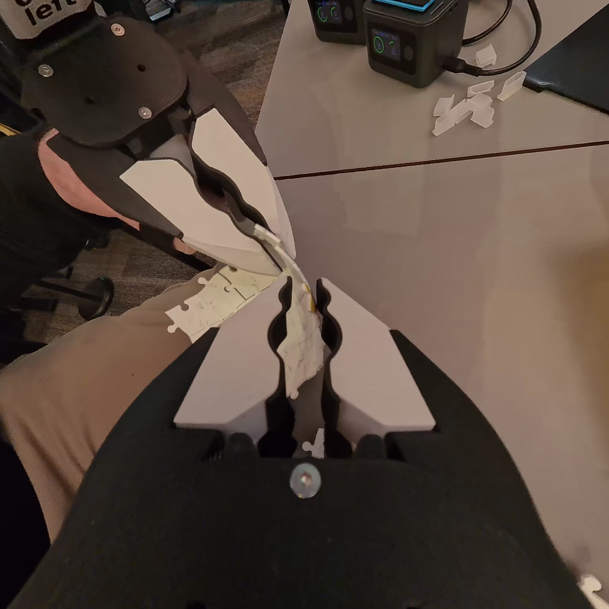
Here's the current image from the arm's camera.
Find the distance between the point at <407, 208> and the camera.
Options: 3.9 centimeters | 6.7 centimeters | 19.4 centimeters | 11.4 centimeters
19.4 centimeters
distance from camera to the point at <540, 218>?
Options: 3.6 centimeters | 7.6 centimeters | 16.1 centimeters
16.1 centimeters
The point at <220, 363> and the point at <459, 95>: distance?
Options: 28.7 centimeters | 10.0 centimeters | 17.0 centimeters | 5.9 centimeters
28.7 centimeters
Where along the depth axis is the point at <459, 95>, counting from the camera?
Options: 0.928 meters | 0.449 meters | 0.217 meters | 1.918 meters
0.217 meters
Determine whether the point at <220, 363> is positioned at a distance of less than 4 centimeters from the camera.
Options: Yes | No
No
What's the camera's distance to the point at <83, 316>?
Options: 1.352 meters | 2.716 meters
1.352 meters
